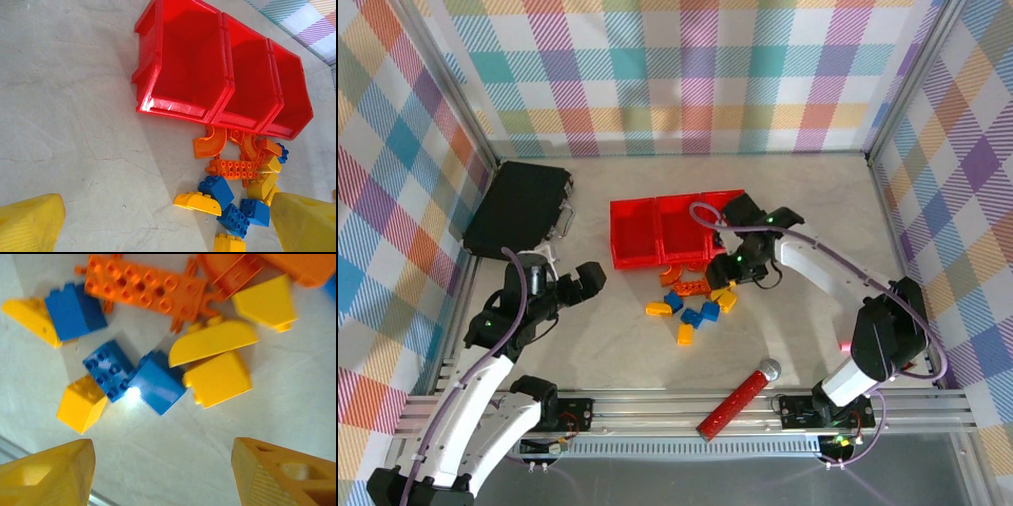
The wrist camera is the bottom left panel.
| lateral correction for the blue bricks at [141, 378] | left |
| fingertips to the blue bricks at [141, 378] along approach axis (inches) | 3.7 |
